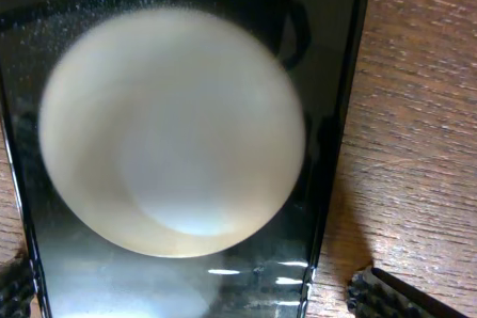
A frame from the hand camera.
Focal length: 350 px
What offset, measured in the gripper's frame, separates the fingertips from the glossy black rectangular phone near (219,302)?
right by 0.6 cm, then down by 0.7 cm, then back by 0.0 cm
